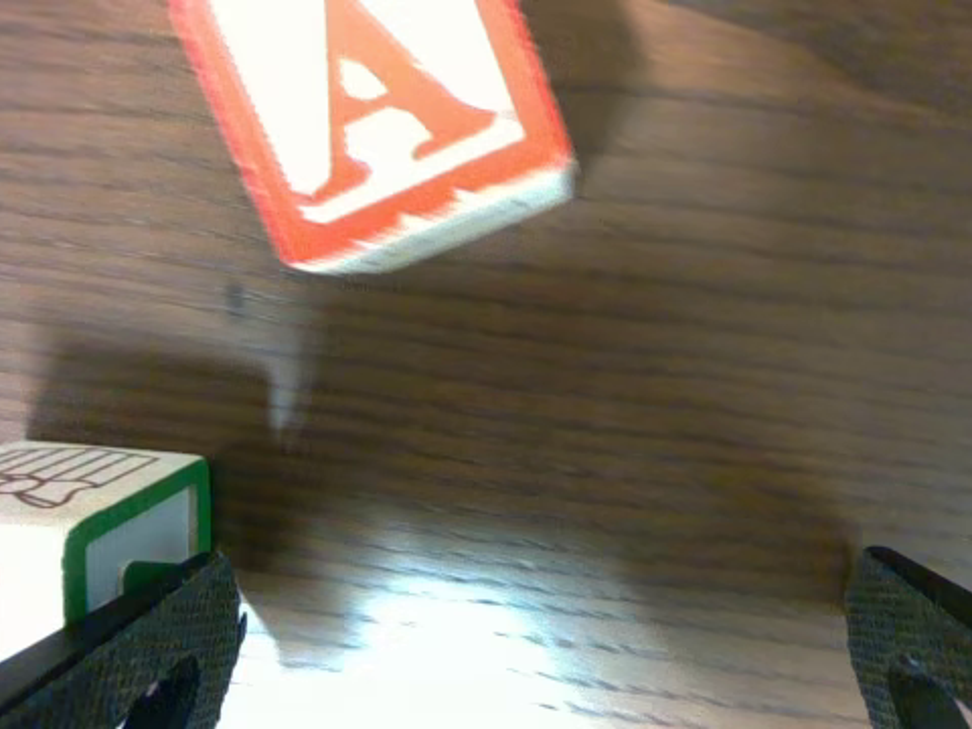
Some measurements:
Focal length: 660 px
Lining my fingers up with the block @ (27, 519) takes a sideways move of 2.2 inches left.
The gripper, to aim squarely at the block @ (27, 519), must move in the image up.
